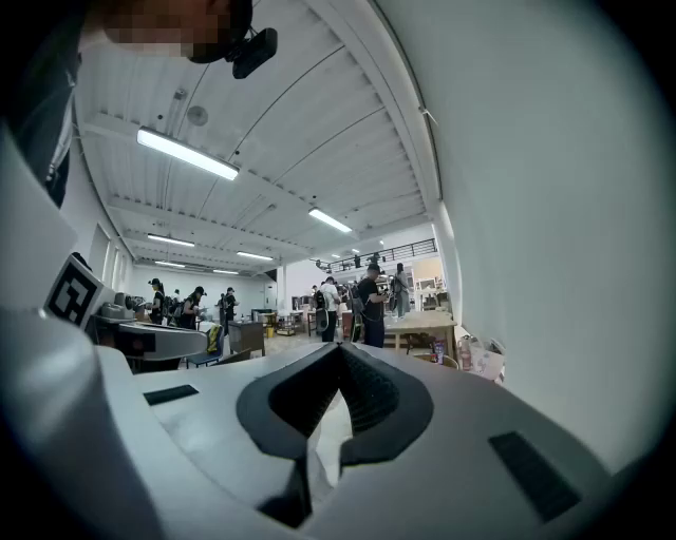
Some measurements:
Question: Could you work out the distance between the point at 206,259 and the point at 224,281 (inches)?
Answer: roughly 40 in

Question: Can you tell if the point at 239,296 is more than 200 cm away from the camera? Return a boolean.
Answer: true

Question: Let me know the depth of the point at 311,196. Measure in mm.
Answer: roughly 2609 mm

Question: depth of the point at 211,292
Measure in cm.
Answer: roughly 485 cm

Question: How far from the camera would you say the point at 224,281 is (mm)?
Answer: roughly 5127 mm

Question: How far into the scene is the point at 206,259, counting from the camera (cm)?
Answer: roughly 479 cm

